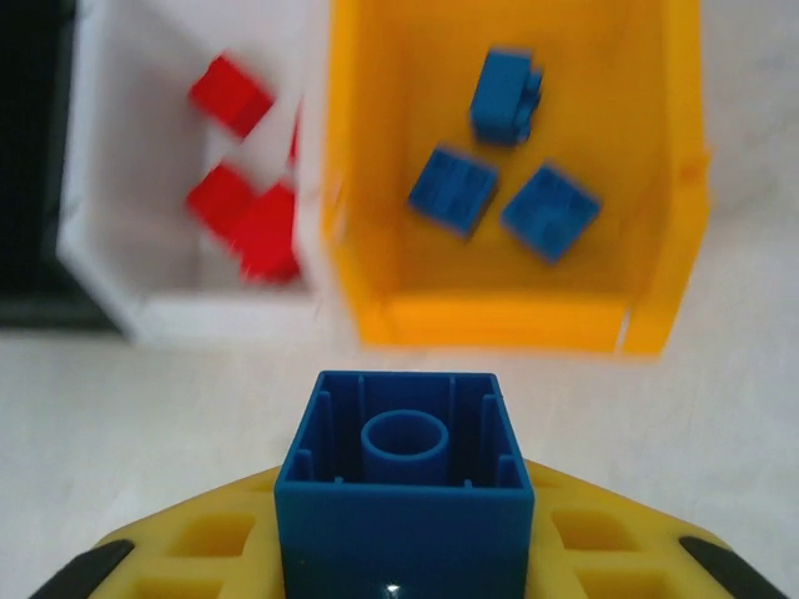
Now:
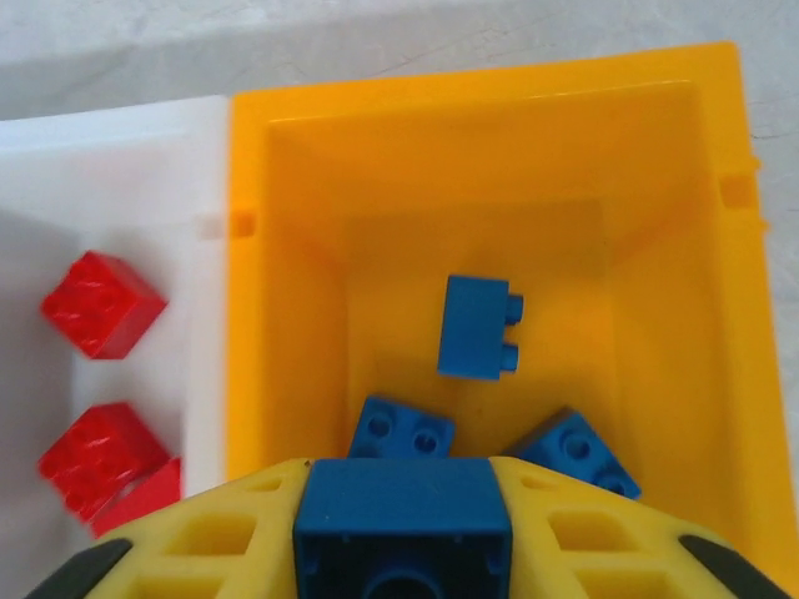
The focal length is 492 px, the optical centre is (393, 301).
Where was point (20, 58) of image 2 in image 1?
out of view
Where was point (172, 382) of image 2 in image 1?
[278, 155]
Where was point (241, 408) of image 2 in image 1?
[340, 71]
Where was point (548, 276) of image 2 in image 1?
[570, 58]
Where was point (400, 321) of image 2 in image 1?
[451, 98]
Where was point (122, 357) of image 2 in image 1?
[243, 137]
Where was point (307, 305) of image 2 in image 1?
[384, 46]
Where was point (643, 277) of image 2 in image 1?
[637, 24]
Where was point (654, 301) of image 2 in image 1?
[641, 32]
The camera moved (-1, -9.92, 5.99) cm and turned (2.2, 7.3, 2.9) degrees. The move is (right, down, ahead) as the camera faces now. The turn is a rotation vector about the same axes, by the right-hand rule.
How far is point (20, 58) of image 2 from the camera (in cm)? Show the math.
In image 1: out of view, so can't triangulate
Estimated depth ≈ 23.1 cm
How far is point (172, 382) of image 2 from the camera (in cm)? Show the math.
In image 1: (278, 155)
Lens distortion: small
With the camera's turn undone = (278, 155) rotated by (-2.2, -7.3, -2.9) degrees = (204, 178)
Parallax in y = 178 - 382 = -204 px
Pixels from centre = 178 - 301 = -123 px
Depth = (focal length · move down - pixels from centre · move ahead) / parallax = (492 · (-9.92) - (-123) · 5.99) / (-204) = (-4880.64 - (-736.77)) / (-204) = -4143.87 / (-204) = 20.3 cm
